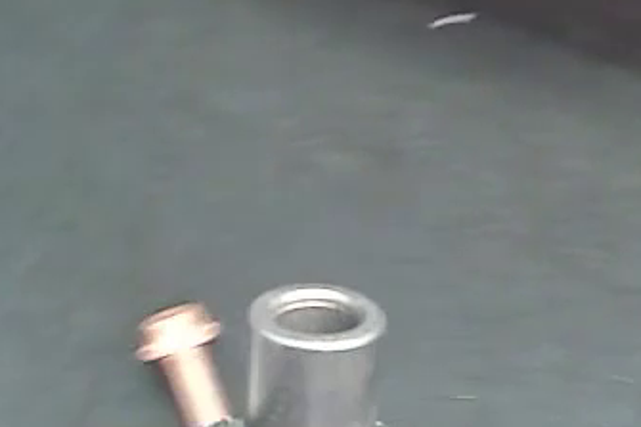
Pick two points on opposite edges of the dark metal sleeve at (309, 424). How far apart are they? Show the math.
True size ≈ 1.8 cm
Edge pixels: (247, 423), (373, 426)
Size in the image = √((373 - 247)² + (426 - 423)²) = 126 px
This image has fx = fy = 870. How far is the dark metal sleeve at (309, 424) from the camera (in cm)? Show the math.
Distance = focal length × true size / size in the image = 870 × 1.8 / 126 = 12.4 cm
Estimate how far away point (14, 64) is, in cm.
25.4
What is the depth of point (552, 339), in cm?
25.4
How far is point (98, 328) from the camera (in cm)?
26.4
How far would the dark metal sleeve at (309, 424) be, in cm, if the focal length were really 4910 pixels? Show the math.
Distance = focal length × true size / size in the image = 4910 × 1.8 / 126 = 70.1 cm
